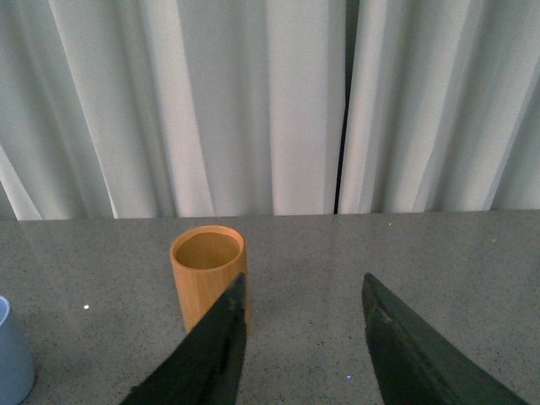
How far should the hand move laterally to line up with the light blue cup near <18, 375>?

Left 26.3 cm

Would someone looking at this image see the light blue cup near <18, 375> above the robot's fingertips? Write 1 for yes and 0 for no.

0

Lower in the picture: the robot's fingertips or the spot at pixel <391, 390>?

The spot at pixel <391, 390>

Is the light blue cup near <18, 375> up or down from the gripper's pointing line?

Down

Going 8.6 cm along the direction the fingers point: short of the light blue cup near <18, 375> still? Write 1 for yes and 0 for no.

1

